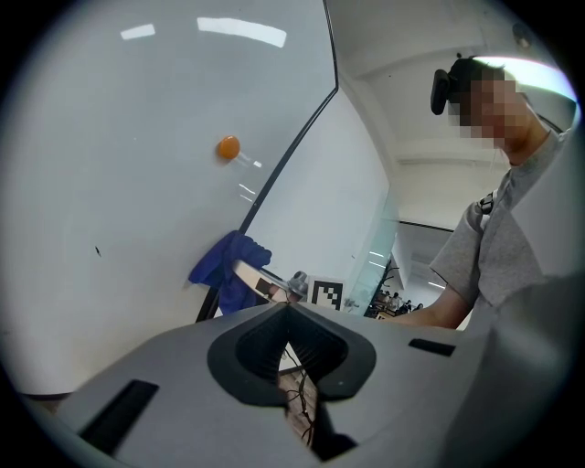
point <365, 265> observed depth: 135.3 cm
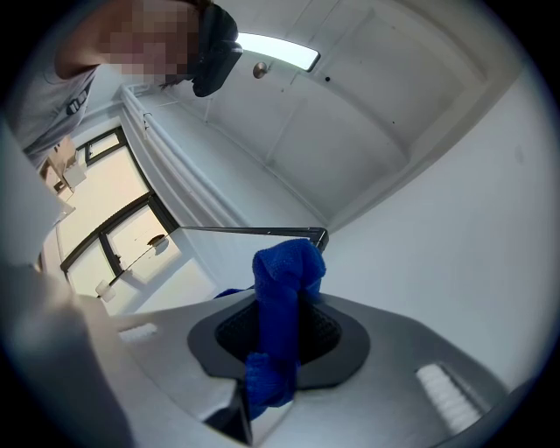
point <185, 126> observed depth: 174.1 cm
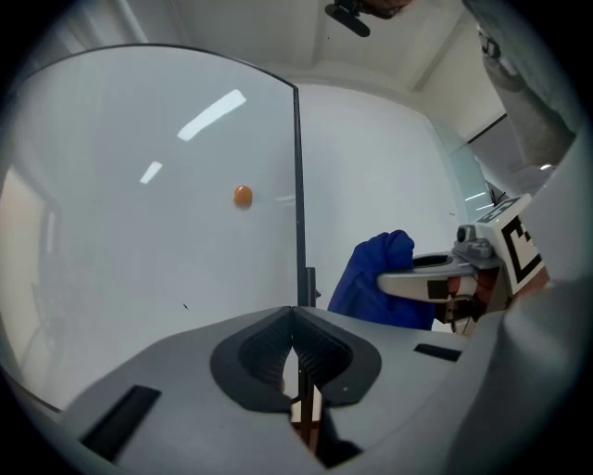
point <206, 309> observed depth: 17.7 cm
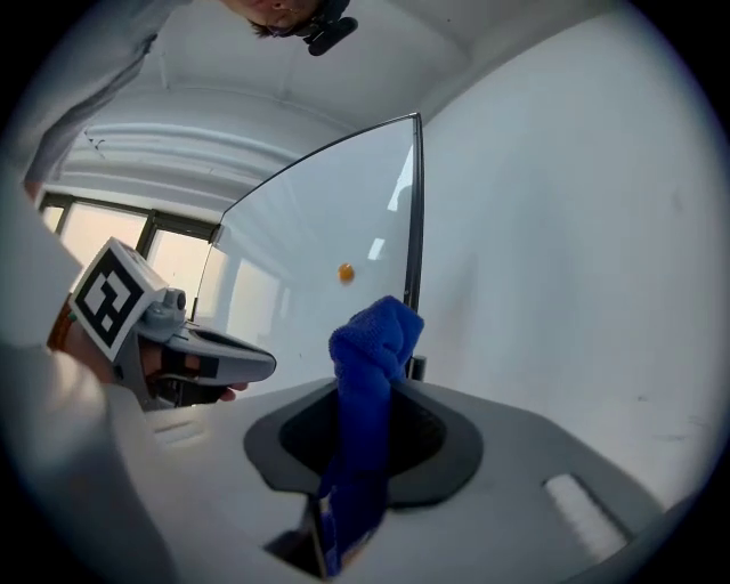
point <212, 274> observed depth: 75.0 cm
